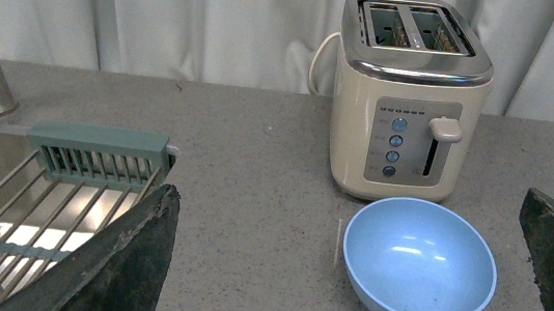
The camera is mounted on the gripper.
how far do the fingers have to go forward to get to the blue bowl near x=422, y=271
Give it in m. Roughly 0.206 metres ahead of the tips.
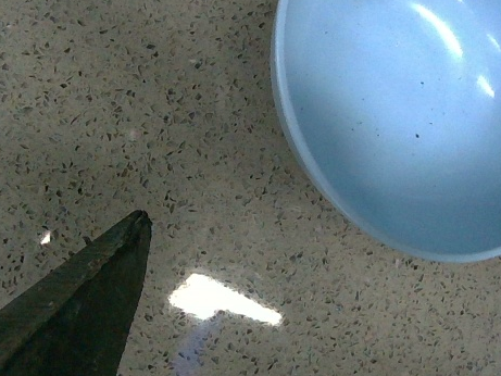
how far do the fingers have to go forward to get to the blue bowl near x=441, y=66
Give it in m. Roughly 0.113 metres ahead of the tips.
